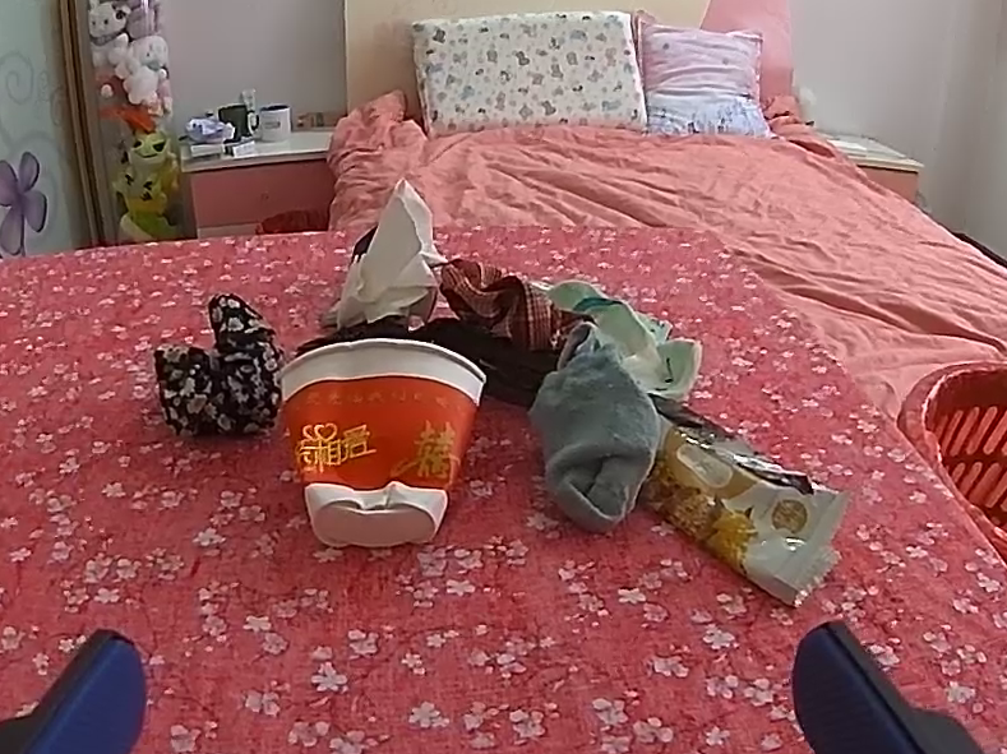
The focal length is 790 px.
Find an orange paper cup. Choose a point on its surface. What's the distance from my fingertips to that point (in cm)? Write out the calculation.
Where the fingertips would meet: at (471, 630), depth ~ 13.1 cm
Orange paper cup: at (374, 417), depth ~ 33.3 cm
Forward = object depth - fingertip depth = 33.3 - 13.1 = 20.2 cm
Right of the fingertips ~ -4.2 cm
Down from the fingertips ~ -3.8 cm
Total distance = sqrt(forward**2 + right**2 + down**2) = sqrt(20.2**2 + (-4.2)**2 + (-3.8)**2) = 21.0 cm
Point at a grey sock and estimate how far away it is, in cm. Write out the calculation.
Location: (594, 417)
Edges: (545, 473), (647, 398)
Apparent size = sqrt((647 - 545)**2 + (473 - 398)**2) = 127 px
Actual size ~ 5.7 cm
Distance = focal length * actual size / apparent size = 790 * 5.7 / 127 = 35.5 cm
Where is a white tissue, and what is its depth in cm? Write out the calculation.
Location: (388, 280)
Edges: (363, 251), (436, 283)
Apparent size = sqrt((436 - 363)**2 + (283 - 251)**2) = 80 px
Actual size ~ 4.3 cm
Distance = focal length * actual size / apparent size = 790 * 4.3 / 80 = 42.5 cm
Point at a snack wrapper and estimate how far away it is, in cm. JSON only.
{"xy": [757, 516], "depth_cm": 32.4}
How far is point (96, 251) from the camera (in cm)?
64.4
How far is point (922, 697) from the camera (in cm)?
25.4
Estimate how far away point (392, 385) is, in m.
0.34
